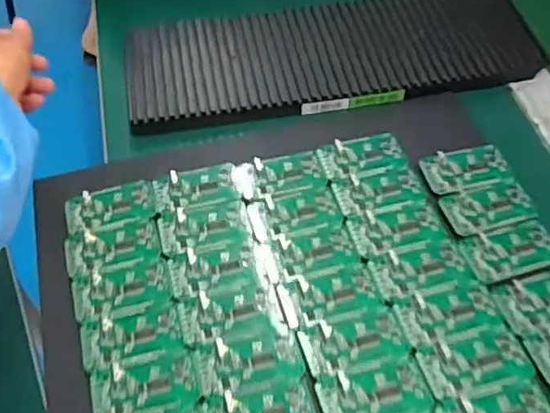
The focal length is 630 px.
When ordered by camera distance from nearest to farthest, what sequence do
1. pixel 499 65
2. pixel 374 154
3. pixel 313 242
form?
1. pixel 313 242
2. pixel 374 154
3. pixel 499 65

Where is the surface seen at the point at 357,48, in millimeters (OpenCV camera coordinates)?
(84, -161, 648)

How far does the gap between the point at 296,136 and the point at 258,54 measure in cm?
11.1

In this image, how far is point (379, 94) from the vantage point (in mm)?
615

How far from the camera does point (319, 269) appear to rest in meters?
0.496

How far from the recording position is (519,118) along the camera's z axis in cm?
60.7

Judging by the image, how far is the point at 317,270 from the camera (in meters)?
0.496

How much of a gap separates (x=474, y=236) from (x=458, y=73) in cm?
19.2

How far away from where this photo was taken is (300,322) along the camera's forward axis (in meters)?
0.467

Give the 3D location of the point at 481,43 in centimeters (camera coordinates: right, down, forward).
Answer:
(20.9, -16.5, 65.1)

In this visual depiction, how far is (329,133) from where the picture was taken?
0.589 metres

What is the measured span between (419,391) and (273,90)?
12.44 inches

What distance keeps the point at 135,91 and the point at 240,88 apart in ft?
0.328

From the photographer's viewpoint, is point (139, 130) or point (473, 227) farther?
point (139, 130)

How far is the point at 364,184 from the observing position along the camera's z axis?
548mm

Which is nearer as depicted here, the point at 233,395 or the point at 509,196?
the point at 233,395

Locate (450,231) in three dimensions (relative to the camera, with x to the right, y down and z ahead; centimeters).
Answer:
(14.3, 2.1, 51.7)

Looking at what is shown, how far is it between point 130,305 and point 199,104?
0.708ft

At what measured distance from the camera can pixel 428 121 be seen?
2.013 ft

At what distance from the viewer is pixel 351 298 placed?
0.480 metres

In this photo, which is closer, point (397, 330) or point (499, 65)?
point (397, 330)

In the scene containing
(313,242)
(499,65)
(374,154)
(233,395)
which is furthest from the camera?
(499,65)

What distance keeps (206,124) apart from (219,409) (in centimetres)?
27.5
